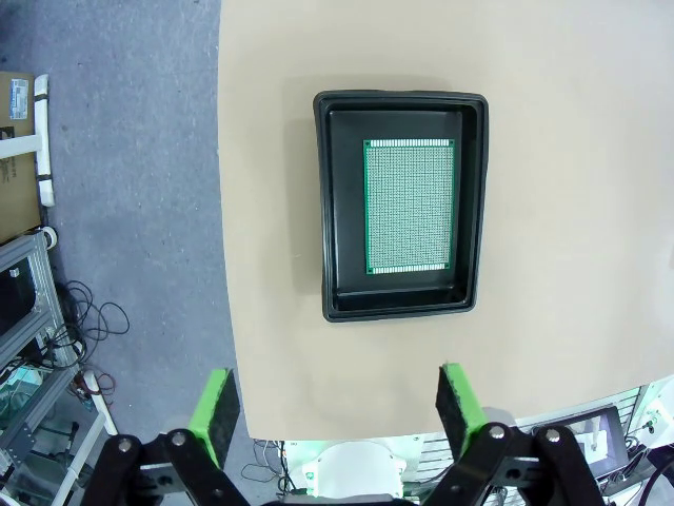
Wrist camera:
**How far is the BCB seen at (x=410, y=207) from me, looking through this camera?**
about 32.5 cm

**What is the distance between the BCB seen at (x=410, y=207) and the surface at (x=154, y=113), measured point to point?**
about 105.4 cm

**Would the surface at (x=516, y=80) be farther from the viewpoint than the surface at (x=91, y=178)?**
no

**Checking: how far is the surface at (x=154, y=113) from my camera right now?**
about 104.8 cm

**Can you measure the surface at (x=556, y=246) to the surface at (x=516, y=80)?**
about 17.3 cm

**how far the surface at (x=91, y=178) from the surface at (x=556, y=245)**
about 134.5 cm

